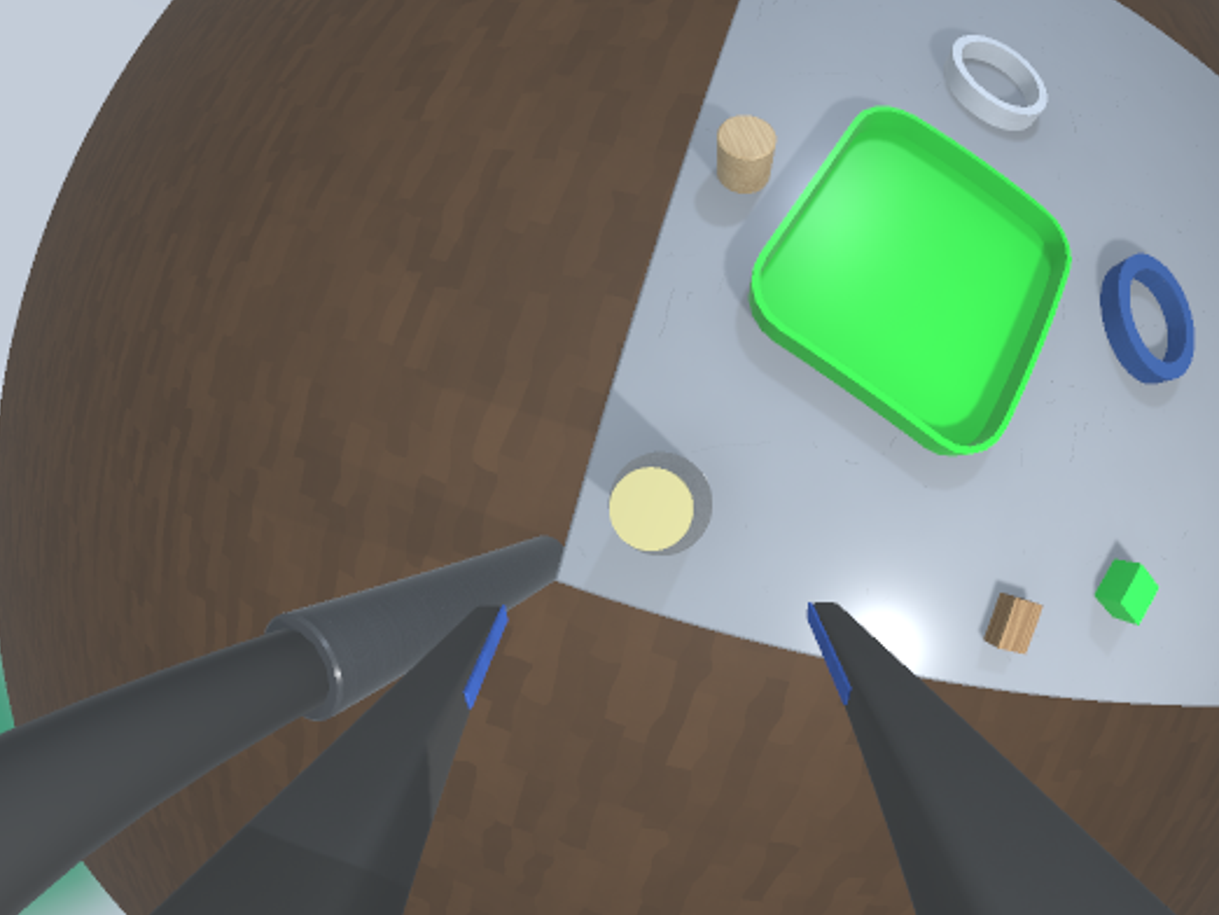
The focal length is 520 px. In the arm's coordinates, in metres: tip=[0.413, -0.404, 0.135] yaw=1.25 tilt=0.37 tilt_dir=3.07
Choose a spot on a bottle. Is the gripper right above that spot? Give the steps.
Bottle: at (659, 503)
Going straight down, the gripper lands at: (686, 535)
Gap right in the picture ~ -0.004 m
Gap up in the picture ~ 0.025 m
Picture right, in the arm's axes = (cos(yaw), sin(yaw)) = (cos(1.25), sin(1.25)) = (0.315, 0.949)
Picture up, in the arm's axes = (-sin(yaw), cos(yaw)) = (-0.949, 0.315)
Move = gap right * picture right + gap up * picture up = -0.004 * (0.315, 0.949) + 0.025 * (-0.949, 0.315) = (-0.025, 0.004) m
Target = tip + move = (0.413, -0.404) + (-0.025, 0.004) = (0.388, -0.400) m
Length of the move = sqrt((-0.025)**2 + 0.004**2) = 0.025 m
Lined up (within 0.02 m)? 0.025 >= 0.02, so no
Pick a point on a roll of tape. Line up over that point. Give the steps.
Roll of tape: at (1124, 330)
Going straight down, the gripper lands at: (686, 535)
Gap right in the picture ~ 0.330 m
Gap up in the picture ~ 0.127 m
Picture right, in the arm's axes = (cos(yaw), sin(yaw)) = (cos(1.25), sin(1.25)) = (0.315, 0.949)
Picture up, in the arm's axes = (-sin(yaw), cos(yaw)) = (-0.949, 0.315)
Move = gap right * picture right + gap up * picture up = 0.330 * (0.315, 0.949) + 0.127 * (-0.949, 0.315) = (-0.017, 0.353) m
Target = tip + move = (0.413, -0.404) + (-0.017, 0.353) = (0.396, -0.051) m
Length of the move = sqrt((-0.017)**2 + 0.353**2) = 0.353 m
Lined up before the move (within 0.02 m)? 0.353 >= 0.02, so no
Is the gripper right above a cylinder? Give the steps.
Cylinder: at (746, 152)
Going straight down, the gripper lands at: (686, 535)
Gap right in the picture ~ 0.044 m
Gap up in the picture ~ 0.226 m
Picture right, in the arm's axes = (cos(yaw), sin(yaw)) = (cos(1.25), sin(1.25)) = (0.315, 0.949)
Picture up, in the arm's axes = (-sin(yaw), cos(yaw)) = (-0.949, 0.315)
Move = gap right * picture right + gap up * picture up = 0.044 * (0.315, 0.949) + 0.226 * (-0.949, 0.315) = (-0.201, 0.113) m
Target = tip + move = (0.413, -0.404) + (-0.201, 0.113) = (0.212, -0.291) m
Length of the move = sqrt((-0.201)**2 + 0.113**2) = 0.231 m
Lined up (within 0.02 m)? 0.231 >= 0.02, so no
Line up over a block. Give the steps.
Block: at (1012, 624)
Going straight down, the gripper lands at: (686, 535)
Gap right in the picture ~ 0.211 m
Gap up in the picture ~ -0.067 m
Picture right, in the arm's axes = (cos(yaw), sin(yaw)) = (cos(1.25), sin(1.25)) = (0.315, 0.949)
Picture up, in the arm's axes = (-sin(yaw), cos(yaw)) = (-0.949, 0.315)
Move = gap right * picture right + gap up * picture up = 0.211 * (0.315, 0.949) + (-0.067) * (-0.949, 0.315) = (0.130, 0.179) m
Target = tip + move = (0.413, -0.404) + (0.130, 0.179) = (0.543, -0.225) m
Length of the move = sqrt(0.130**2 + 0.179**2) = 0.221 m
Lined up before the move (within 0.02 m)? 0.221 >= 0.02, so no
